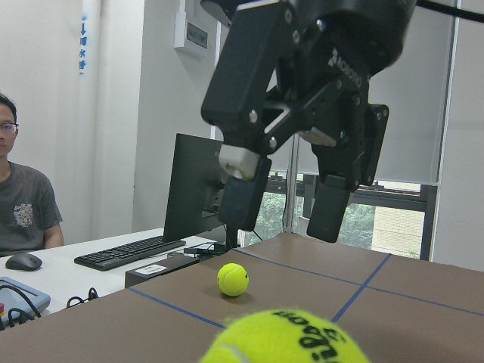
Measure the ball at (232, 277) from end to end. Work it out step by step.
Actual span ≈ 6.6 cm
Edge pixels: (232, 263), (232, 296)
Apparent span = 296 - 263 = 33 px
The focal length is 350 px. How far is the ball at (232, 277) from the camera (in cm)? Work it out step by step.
Depth = focal length · actual span / apparent span = 350 · 6.6 / 33 = 70.0 cm
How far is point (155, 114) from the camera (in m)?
2.43
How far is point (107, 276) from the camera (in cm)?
107.3
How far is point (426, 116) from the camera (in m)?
2.27
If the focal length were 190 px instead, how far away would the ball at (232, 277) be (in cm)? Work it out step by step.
Depth = focal length · actual span / apparent span = 190 · 6.6 / 33 = 38.0 cm
